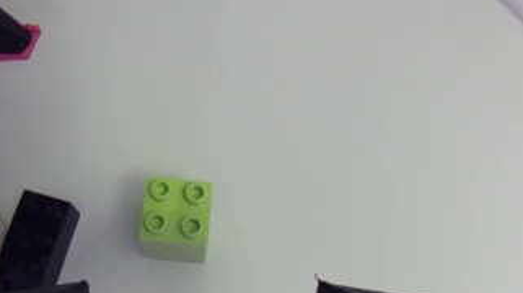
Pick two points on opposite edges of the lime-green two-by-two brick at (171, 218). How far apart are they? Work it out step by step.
Physical span ≈ 3.1 cm
Edges: (140, 214), (208, 223)
Apparent span = √((208 - 140)² + (223 - 214)²) = 69 px
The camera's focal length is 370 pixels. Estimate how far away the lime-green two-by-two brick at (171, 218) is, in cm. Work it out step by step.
Depth = focal length × physical span / apparent span = 370 × 3.1 / 69 = 16.6 cm
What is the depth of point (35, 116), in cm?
23.0
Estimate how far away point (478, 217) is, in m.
0.215
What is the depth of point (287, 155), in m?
0.225
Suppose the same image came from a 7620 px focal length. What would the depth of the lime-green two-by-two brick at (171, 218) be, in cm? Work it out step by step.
Depth = focal length × physical span / apparent span = 7620 × 3.1 / 69 = 342.3 cm
